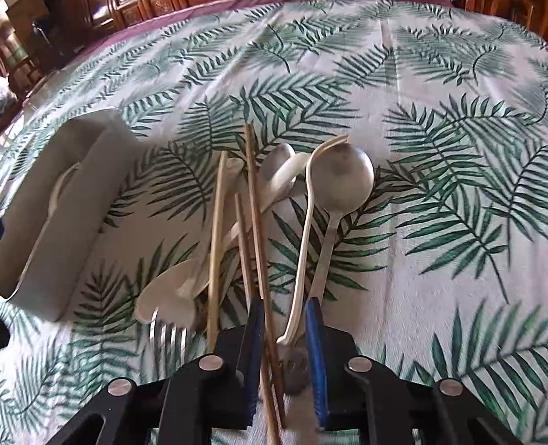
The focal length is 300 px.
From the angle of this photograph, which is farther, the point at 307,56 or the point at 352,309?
the point at 307,56

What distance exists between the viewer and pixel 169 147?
0.275m

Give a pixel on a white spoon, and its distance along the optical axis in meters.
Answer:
(171, 289), 0.175 meters

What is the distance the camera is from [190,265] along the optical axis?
0.188 m

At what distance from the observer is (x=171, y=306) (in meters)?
0.167

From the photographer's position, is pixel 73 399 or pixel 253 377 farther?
pixel 73 399

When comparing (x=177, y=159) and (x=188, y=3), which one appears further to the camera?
(x=188, y=3)

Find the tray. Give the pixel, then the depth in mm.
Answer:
(60, 255), 196 mm

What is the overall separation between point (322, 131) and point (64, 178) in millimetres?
277

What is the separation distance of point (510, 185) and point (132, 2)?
5.649 ft

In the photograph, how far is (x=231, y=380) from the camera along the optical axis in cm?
7.4

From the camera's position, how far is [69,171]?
0.281m

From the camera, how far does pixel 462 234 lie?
0.540 feet

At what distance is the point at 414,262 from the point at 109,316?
21.5 centimetres

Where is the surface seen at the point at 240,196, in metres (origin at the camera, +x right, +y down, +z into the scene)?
(-0.025, -0.019, 0.217)

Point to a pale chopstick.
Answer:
[216, 235]

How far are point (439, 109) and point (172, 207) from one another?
0.250 metres

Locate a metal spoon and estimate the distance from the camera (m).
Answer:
[343,177], 0.194 m

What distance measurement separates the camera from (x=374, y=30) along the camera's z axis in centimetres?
33.4

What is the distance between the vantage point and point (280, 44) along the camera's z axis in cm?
35.1

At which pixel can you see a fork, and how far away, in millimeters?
[166,334], 172 millimeters

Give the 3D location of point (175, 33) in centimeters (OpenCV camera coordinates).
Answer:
(-20.5, -39.1, 50.0)
